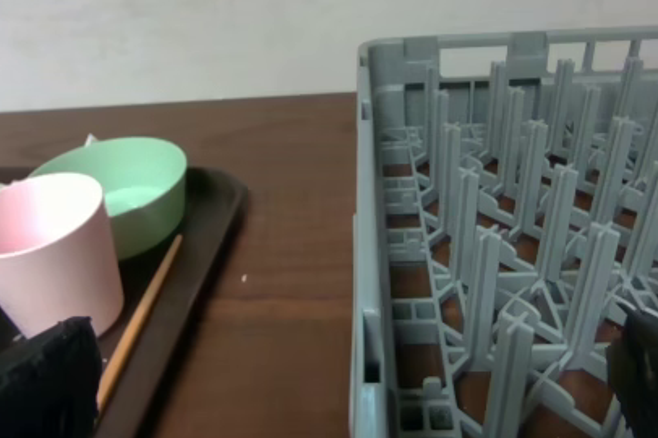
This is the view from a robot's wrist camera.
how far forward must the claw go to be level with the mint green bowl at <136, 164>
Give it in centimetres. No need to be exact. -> Estimated 32 centimetres.
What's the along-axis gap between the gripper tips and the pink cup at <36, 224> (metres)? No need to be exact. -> 0.20 metres along the approach axis.
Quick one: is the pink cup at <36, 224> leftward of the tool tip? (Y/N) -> Y.
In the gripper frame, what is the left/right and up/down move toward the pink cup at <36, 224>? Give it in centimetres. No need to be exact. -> The sideways and vertical offset from the gripper's axis to the pink cup at <36, 224> is 19 centimetres to the left and 9 centimetres down.
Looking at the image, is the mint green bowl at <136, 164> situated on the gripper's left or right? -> Left, I think.
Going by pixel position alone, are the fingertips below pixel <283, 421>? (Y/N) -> N.
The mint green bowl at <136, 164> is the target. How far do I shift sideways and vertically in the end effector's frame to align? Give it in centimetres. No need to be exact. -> Go 18 centimetres to the left and 11 centimetres down.
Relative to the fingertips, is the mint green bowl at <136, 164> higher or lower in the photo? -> In the photo, the mint green bowl at <136, 164> appears higher than the fingertips.
